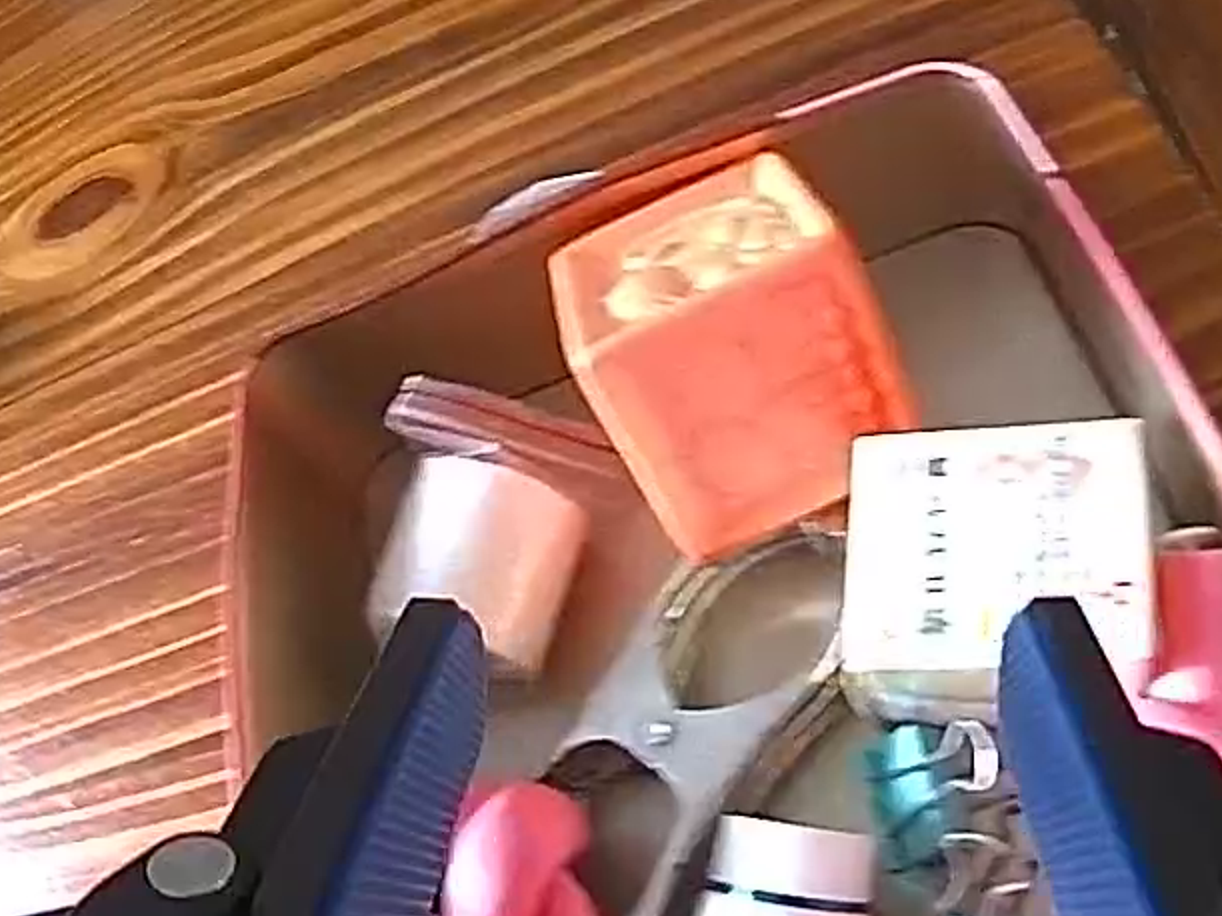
Does a tool sliding straight from the tape roll to the orange cube at (735, 345) move toward the image's left edge? Format: JSON
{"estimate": "no"}
If paper is unrolled rightward across the image from beyond both, which of the orange cube at (735, 345) or the tape roll vanishes under it second? Format: JSON
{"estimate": "the orange cube"}
